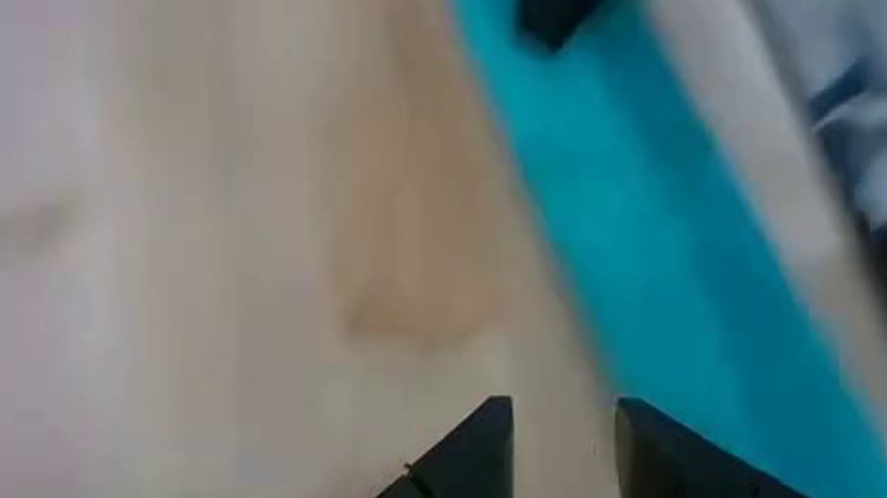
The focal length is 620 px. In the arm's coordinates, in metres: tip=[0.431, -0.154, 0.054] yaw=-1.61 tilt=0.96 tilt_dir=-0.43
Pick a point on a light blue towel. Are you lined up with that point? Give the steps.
Light blue towel: at (705, 335)
Going straight down, the gripper lands at: (472, 473)
Offset right in the image ≈ 0.076 m
Offset up in the image ≈ 0.052 m
Image right, in the arm's axes = (cos(yaw), sin(yaw)) = (cos(-1.61), sin(-1.61)) = (-0.039, -0.999)
Image up, in the arm's axes = (-sin(yaw), cos(yaw)) = (0.999, -0.039)
Move = offset right * image right + offset up * image up = 0.076 * (-0.039, -0.999) + 0.052 * (0.999, -0.039) = (0.049, -0.078) m
Goal = tip + move = (0.431, -0.154) + (0.049, -0.078) = (0.480, -0.232) m
Distance to move = sqrt(0.049^2 + (-0.078)^2) = 0.092 m
Lined up (within 0.02 m)? 0.092 >= 0.02, so no
